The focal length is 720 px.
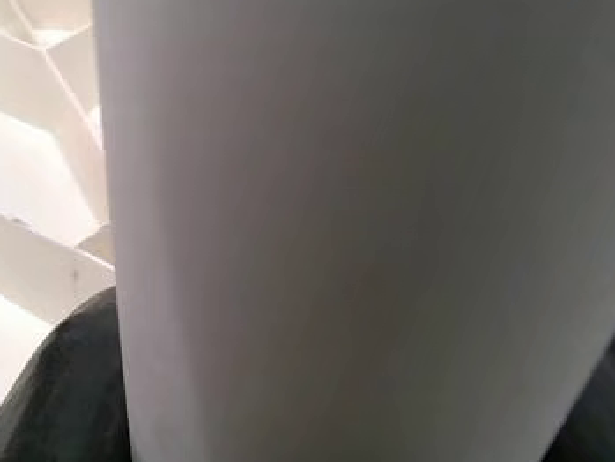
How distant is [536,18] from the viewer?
0.044 meters

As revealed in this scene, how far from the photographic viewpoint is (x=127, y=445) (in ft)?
0.201

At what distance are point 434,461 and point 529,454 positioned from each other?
1.0cm

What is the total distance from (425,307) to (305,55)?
0.067 feet

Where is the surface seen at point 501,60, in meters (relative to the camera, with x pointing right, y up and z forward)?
(0.012, 0.010, 0.045)

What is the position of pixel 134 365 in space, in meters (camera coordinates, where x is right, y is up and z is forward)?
(-0.014, -0.011, 0.057)

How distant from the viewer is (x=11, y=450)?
56mm

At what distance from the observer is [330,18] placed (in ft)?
0.145

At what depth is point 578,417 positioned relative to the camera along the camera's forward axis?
2.46 inches

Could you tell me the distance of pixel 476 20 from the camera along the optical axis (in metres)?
0.044

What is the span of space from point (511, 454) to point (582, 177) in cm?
2.2

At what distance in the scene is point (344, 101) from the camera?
4.7 cm

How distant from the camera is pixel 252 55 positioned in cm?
4.7

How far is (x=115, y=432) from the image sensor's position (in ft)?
0.196

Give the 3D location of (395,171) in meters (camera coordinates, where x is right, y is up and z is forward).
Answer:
(0.006, 0.004, 0.049)
